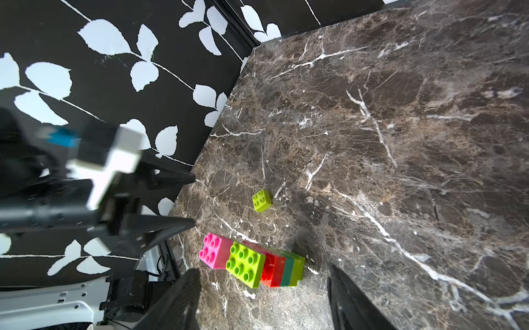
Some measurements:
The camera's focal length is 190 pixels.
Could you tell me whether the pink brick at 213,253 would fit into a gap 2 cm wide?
No

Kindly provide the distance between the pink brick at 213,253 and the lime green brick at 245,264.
The distance of the pink brick at 213,253 from the lime green brick at 245,264 is about 4.0 cm.

